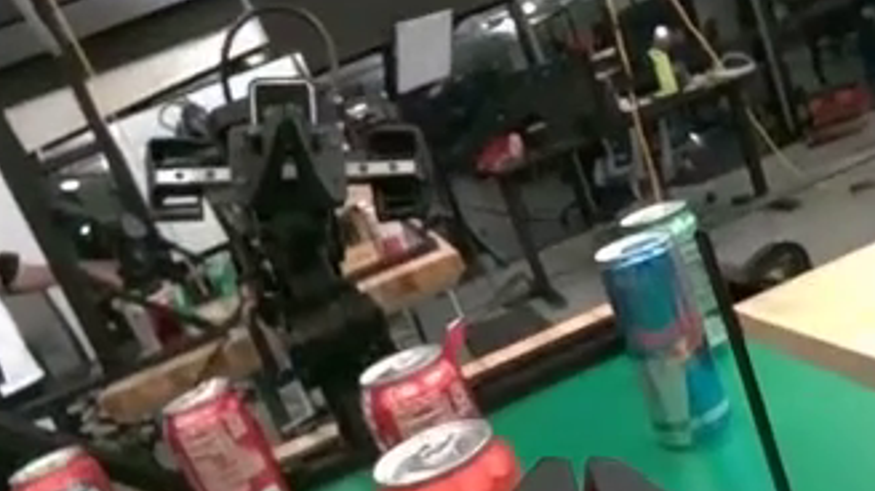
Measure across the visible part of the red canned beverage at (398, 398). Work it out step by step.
Real span ≈ 6.3 cm
Opposite edges: (362, 411), (463, 376)
Span in pixels = √((463 − 362)² + (411 − 376)²) = 107 px
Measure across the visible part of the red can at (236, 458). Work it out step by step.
Real span ≈ 6.3 cm
Opposite edges: (192, 482), (267, 442)
Span in pixels = √((267 − 192)² + (482 − 442)²) = 85 px
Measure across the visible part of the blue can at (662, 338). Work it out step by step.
Real span ≈ 4.7 cm
Opposite edges: (631, 350), (702, 325)
Span in pixels = √((702 − 631)² + (350 − 325)²) = 75 px
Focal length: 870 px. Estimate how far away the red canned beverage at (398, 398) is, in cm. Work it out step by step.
Depth = focal length × real span / span in pixels = 870 × 6.3 / 107 = 51.2 cm
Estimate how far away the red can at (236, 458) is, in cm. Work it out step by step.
Depth = focal length × real span / span in pixels = 870 × 6.3 / 85 = 64.5 cm
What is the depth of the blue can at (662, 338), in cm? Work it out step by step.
Depth = focal length × real span / span in pixels = 870 × 4.7 / 75 = 54.5 cm
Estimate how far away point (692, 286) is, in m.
0.564
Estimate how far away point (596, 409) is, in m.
0.644
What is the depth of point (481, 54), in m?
3.922
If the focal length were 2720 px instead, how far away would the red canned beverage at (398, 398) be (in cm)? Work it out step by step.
Depth = focal length × real span / span in pixels = 2720 × 6.3 / 107 = 160.1 cm
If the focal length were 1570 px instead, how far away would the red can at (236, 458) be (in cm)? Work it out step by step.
Depth = focal length × real span / span in pixels = 1570 × 6.3 / 85 = 116.4 cm
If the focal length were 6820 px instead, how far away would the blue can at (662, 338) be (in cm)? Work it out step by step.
Depth = focal length × real span / span in pixels = 6820 × 4.7 / 75 = 427.4 cm
